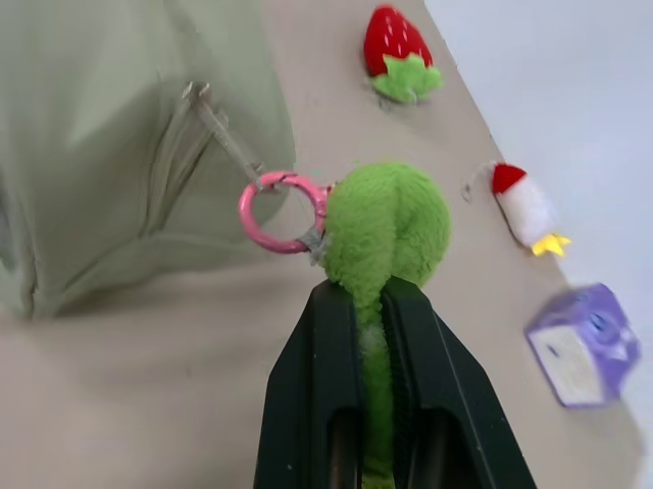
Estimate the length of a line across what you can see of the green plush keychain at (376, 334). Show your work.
True size ≈ 6.0 cm
Edge pixels: (365, 452), (394, 162)
Size in pixels = √((394 - 365)² + (452 - 162)²) = 291 px
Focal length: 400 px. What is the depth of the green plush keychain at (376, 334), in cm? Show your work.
Distance from the camera = focal length · true size / size in pixels = 400 · 6.0 / 291 = 8.2 cm
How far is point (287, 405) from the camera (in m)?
0.062
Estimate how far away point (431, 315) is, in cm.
7.7
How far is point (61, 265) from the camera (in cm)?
14.9
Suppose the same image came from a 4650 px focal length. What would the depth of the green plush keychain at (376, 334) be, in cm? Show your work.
Distance from the camera = focal length · true size / size in pixels = 4650 · 6.0 / 291 = 95.9 cm
